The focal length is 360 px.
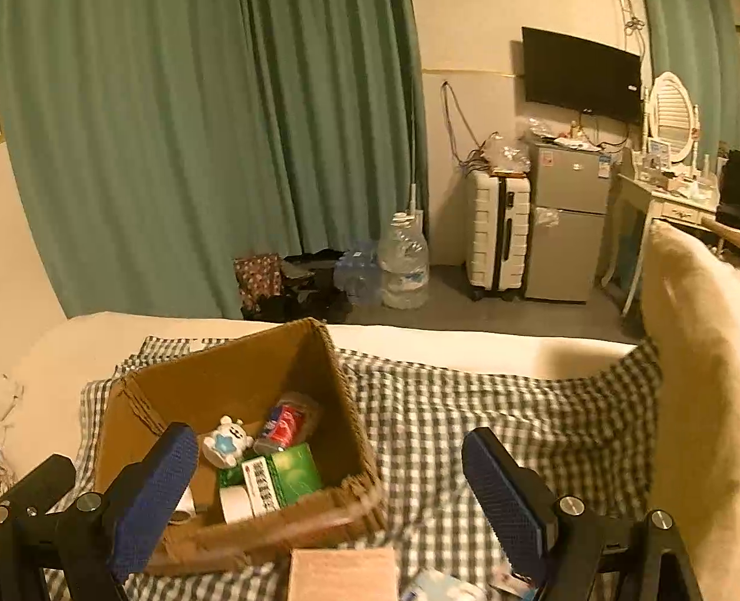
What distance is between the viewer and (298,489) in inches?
12.37

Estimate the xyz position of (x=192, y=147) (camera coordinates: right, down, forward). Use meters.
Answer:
(-0.708, -0.645, 1.273)

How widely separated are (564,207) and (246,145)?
1678mm

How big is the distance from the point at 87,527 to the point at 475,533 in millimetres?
392

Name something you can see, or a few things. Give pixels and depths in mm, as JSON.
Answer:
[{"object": "cardboard box", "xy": [226, 375], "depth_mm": 422}, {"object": "tan flat box", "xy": [342, 581], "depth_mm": 265}]

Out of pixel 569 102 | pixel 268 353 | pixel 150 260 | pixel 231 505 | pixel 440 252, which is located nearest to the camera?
pixel 231 505

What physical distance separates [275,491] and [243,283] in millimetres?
1631

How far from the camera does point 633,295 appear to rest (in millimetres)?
1548

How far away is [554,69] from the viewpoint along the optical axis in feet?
4.705

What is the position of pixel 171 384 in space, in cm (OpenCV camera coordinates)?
(-24.6, 10.3, 39.6)

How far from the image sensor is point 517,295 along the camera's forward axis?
71.56 inches

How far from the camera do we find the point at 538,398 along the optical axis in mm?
455

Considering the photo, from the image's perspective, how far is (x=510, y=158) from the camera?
1524 mm

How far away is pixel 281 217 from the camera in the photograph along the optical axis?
2.226 metres

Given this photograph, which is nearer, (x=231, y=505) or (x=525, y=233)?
(x=231, y=505)

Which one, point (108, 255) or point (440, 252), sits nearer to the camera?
point (108, 255)

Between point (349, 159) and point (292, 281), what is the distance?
799 mm

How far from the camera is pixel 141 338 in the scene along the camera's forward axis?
2.166 ft
